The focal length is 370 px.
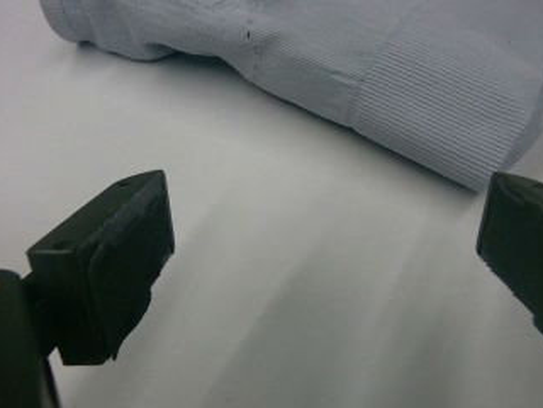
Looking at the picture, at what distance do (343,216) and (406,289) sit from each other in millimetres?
36

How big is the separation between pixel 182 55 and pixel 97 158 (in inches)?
3.34

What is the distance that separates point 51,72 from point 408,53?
221 mm

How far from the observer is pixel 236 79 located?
0.202 meters

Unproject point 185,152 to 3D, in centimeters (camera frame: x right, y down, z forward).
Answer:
(-4.0, -2.4, 17.7)

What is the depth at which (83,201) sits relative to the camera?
171 mm

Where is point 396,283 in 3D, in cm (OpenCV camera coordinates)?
(4.2, 2.6, 12.1)

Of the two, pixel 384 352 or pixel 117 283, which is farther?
pixel 384 352

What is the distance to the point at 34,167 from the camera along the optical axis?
191mm

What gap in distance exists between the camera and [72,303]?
68 mm

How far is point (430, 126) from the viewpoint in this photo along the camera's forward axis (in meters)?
0.127

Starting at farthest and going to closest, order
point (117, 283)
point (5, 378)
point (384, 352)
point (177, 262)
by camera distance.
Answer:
point (177, 262) > point (384, 352) > point (117, 283) > point (5, 378)

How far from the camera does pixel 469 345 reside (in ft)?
0.345

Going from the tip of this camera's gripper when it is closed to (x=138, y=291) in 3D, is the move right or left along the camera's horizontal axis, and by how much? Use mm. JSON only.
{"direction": "left", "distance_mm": 48}

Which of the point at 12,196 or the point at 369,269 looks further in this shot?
the point at 12,196

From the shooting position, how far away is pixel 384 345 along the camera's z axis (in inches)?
4.35

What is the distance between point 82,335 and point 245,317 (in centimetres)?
6.3

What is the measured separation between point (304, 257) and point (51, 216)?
0.115 meters

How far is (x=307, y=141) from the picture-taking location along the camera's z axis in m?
0.166

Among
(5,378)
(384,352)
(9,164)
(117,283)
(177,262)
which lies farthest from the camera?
(9,164)

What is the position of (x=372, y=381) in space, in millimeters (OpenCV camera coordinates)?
(30, 52, 106)

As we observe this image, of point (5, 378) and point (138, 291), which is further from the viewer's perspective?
point (138, 291)

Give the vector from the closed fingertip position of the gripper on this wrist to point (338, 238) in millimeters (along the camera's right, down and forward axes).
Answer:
(6, 11, 24)

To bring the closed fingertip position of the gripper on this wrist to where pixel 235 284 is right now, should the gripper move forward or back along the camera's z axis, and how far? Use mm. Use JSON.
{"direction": "forward", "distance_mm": 22}

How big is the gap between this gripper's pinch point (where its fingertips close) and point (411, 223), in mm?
40

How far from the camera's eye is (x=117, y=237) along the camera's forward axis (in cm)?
7.7

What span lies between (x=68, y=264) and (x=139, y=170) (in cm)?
11.5
